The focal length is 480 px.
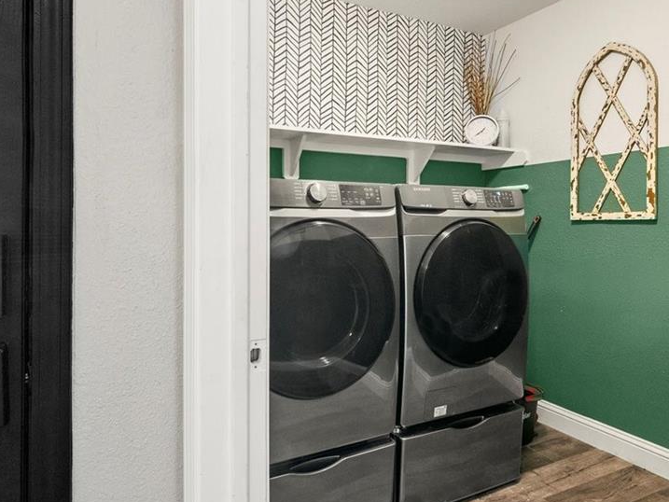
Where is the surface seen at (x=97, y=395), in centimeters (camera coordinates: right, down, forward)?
(-34, 21, 70)

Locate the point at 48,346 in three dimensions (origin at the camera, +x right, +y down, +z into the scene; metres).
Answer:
(-0.40, 0.13, 0.67)

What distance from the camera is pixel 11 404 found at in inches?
26.1

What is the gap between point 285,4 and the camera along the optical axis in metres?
2.64

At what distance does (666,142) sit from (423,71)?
4.80ft

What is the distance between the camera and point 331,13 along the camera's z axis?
109 inches

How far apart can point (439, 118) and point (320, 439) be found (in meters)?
2.25

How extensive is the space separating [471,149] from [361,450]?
1983 mm

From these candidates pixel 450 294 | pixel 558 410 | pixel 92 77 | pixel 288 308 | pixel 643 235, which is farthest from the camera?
pixel 558 410

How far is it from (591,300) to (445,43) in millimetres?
1885

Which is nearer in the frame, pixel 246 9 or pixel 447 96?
pixel 246 9

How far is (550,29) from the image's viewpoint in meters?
2.81

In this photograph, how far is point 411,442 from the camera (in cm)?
188

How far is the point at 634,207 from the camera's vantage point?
2375mm

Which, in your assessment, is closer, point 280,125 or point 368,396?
point 368,396

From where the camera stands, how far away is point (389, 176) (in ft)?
9.69

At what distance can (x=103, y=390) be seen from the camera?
70cm

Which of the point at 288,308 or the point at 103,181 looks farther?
the point at 288,308

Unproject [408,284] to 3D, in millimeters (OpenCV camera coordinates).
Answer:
(285, 126, 1837)

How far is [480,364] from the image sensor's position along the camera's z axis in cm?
203

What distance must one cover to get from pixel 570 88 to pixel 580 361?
155 cm

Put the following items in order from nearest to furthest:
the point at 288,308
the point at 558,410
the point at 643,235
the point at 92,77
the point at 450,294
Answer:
the point at 92,77 < the point at 288,308 < the point at 450,294 < the point at 643,235 < the point at 558,410

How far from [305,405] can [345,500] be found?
1.35ft
